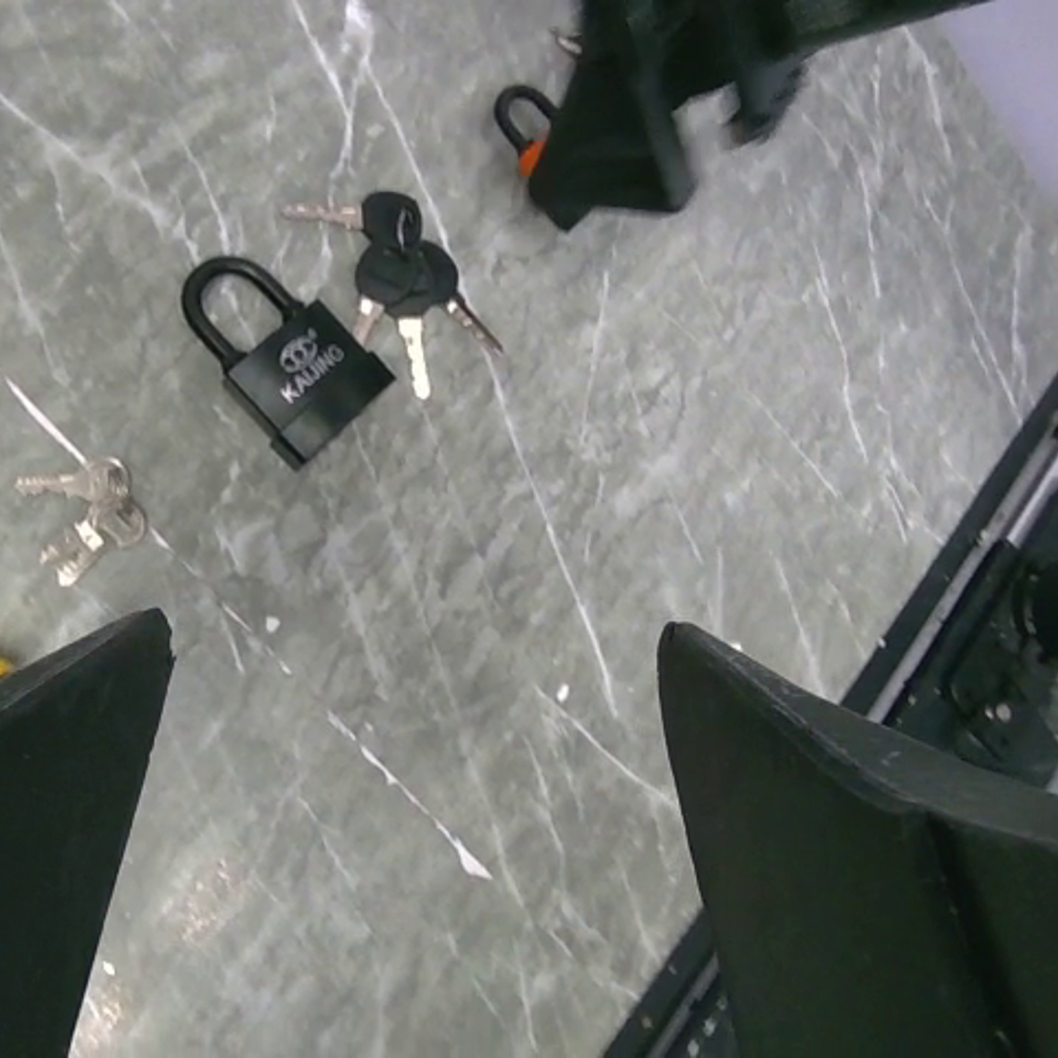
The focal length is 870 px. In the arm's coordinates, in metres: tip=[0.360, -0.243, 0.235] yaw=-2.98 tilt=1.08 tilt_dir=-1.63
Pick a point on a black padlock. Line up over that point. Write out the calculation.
Black padlock: at (305, 380)
Going straight down, the gripper lands at: (224, 652)
Error right in the image ≈ 0.022 m
Error up in the image ≈ 0.108 m
Image right, in the arm's axes = (cos(yaw), sin(yaw)) = (cos(-2.98), sin(-2.98)) = (-0.987, -0.161)
Image up, in the arm's axes = (-sin(yaw), cos(yaw)) = (0.161, -0.987)
Move = error right × image right + error up × image up = 0.022 × (-0.987, -0.161) + 0.108 × (0.161, -0.987) = (-0.004, -0.110) m
Target = tip + move = (0.360, -0.243) + (-0.004, -0.110) = (0.356, -0.353) m
Distance to move = √((-0.004)² + (-0.110)²) = 0.110 m
Already lined up (within 0.02 m)? 0.110 ≥ 0.02, so no
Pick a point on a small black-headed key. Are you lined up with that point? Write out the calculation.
Small black-headed key: at (389, 219)
Going straight down, the gripper lands at: (224, 652)
Error right in the image ≈ 0.060 m
Error up in the image ≈ 0.192 m
Image right, in the arm's axes = (cos(yaw), sin(yaw)) = (cos(-2.98), sin(-2.98)) = (-0.987, -0.161)
Image up, in the arm's axes = (-sin(yaw), cos(yaw)) = (0.161, -0.987)
Move = error right × image right + error up × image up = 0.060 × (-0.987, -0.161) + 0.192 × (0.161, -0.987) = (-0.028, -0.199) m
Target = tip + move = (0.360, -0.243) + (-0.028, -0.199) = (0.332, -0.442) m
Distance to move = √((-0.028)² + (-0.199)²) = 0.201 m
Lined up (within 0.02 m)? 0.201 ≥ 0.02, so no
